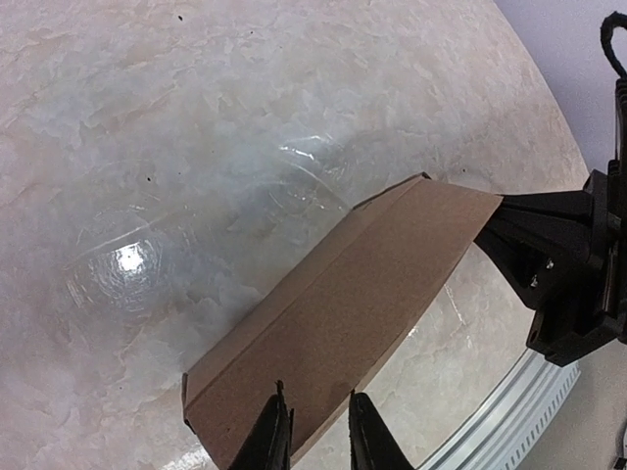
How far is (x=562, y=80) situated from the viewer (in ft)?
1.59

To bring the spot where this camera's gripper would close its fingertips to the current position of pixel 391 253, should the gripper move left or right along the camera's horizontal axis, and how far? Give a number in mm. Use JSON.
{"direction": "right", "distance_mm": 33}

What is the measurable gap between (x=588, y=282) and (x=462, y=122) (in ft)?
0.86

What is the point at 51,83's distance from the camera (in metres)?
0.20

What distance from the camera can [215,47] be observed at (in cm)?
25.5

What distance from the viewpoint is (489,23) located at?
1.410ft

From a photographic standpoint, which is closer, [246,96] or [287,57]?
[246,96]

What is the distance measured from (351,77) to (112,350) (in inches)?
11.73

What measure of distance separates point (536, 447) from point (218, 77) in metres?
0.54

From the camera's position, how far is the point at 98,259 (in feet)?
0.66

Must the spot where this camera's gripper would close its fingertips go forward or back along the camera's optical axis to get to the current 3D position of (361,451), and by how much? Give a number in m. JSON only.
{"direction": "back", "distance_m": 0.023}

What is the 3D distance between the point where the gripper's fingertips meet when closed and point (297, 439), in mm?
19

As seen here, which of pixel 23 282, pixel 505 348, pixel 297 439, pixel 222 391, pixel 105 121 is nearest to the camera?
pixel 297 439

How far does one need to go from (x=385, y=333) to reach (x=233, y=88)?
223mm

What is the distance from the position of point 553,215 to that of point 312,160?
0.591 ft

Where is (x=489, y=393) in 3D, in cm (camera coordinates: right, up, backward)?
(18.0, -16.2, -30.1)

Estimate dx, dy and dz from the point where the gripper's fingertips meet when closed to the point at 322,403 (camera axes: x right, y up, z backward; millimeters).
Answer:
(2, -6, -13)

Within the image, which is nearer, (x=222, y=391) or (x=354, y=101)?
(x=222, y=391)

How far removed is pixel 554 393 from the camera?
34.2 centimetres

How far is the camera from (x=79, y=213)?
0.653 feet

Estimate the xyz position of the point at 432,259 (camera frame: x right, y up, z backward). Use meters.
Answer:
(0.050, -0.010, -0.140)

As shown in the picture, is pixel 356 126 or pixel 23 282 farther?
pixel 356 126

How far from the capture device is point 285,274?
24.6 centimetres

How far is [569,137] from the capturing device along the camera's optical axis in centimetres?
46.0

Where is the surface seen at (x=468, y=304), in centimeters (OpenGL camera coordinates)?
(14.8, -6.5, -30.5)

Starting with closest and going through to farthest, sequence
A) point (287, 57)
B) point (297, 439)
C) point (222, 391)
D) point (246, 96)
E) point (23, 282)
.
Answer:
point (297, 439)
point (222, 391)
point (23, 282)
point (246, 96)
point (287, 57)

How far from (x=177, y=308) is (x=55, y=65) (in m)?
0.22
